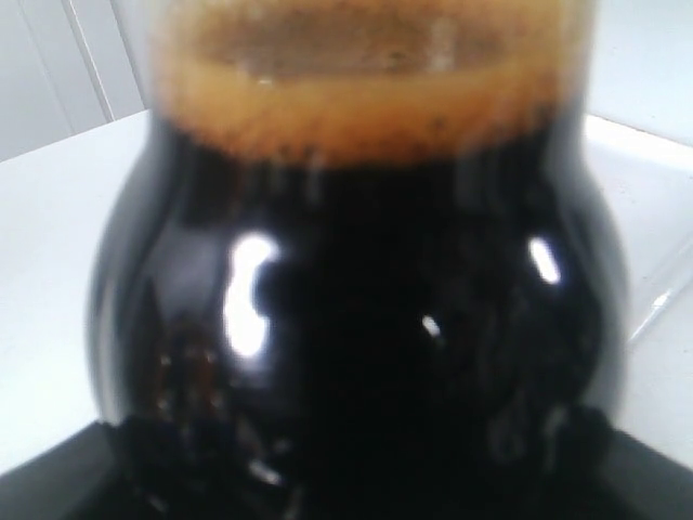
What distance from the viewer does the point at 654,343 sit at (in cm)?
25.1

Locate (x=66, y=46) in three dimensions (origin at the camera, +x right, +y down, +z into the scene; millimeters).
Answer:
(-408, -279, 791)

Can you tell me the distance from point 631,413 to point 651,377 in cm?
2.2

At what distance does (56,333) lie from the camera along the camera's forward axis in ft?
0.932

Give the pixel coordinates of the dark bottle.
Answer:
(357, 325)

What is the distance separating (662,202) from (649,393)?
0.491 ft

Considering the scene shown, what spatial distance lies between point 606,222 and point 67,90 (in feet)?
2.598

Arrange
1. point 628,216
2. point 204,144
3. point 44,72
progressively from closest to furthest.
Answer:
point 628,216 < point 204,144 < point 44,72

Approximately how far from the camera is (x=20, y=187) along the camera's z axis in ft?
1.310

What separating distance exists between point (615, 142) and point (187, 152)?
31.8 centimetres

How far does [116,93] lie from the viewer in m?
0.867

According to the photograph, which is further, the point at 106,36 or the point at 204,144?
the point at 106,36

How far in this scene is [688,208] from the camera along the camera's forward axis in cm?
32.5

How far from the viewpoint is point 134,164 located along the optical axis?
418 millimetres

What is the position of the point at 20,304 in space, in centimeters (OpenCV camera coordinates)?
(-18.2, 3.9, 30.3)

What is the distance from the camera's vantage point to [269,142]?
38.9 centimetres

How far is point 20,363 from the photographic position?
270 millimetres

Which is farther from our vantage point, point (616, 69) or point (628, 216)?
point (616, 69)
